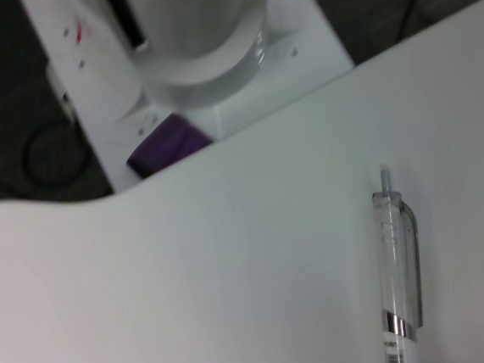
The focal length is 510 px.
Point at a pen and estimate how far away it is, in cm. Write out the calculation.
Position in the image: (398, 270)
Opposite edges: (379, 268), (419, 265)
Apparent size = √((419 − 379)² + (268 − 265)²) = 40 px
Physical size ≈ 1.6 cm
Depth = focal length × physical size / apparent size = 510 × 1.6 / 40 = 20.4 cm
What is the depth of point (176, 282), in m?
0.208
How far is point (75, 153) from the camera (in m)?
1.044
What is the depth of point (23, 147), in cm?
105.2
